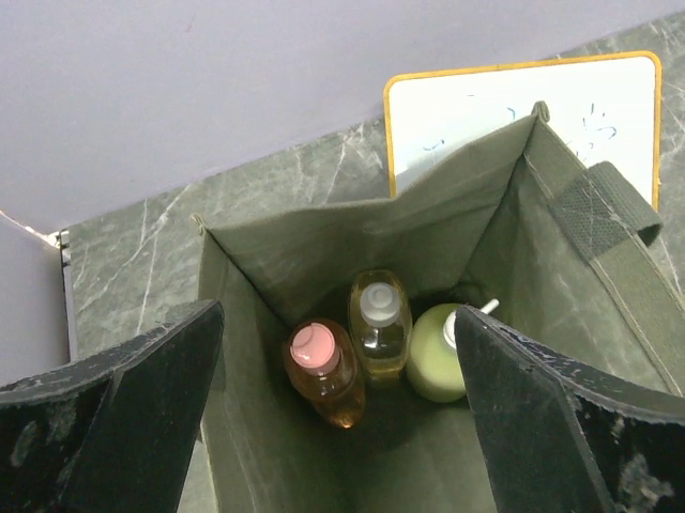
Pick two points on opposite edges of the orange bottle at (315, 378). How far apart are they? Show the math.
True size ≈ 5.1 cm
Edges: (293, 386), (357, 365)
Size in pixels = √((357 - 293)² + (386 - 365)²) = 67 px
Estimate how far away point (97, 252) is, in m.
0.57
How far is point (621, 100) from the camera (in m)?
0.45
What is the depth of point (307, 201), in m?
0.57
